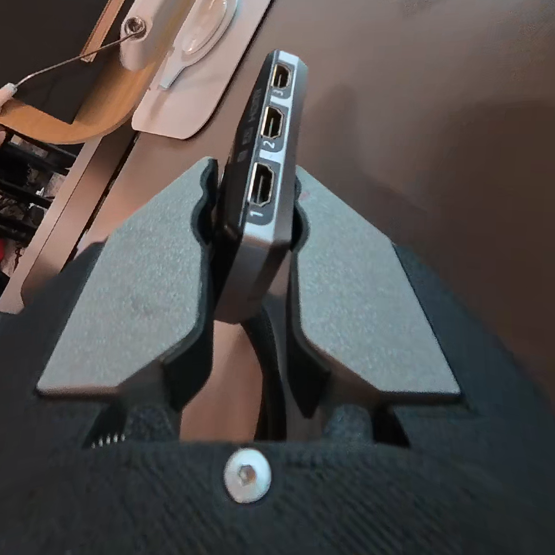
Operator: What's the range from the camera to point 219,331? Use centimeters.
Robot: About 21.5cm
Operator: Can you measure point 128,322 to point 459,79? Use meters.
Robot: About 0.164m
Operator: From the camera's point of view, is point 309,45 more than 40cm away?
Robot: No
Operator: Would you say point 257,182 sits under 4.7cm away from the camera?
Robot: No
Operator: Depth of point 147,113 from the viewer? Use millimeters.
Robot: About 370mm
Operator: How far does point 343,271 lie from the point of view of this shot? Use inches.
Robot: About 3.5in
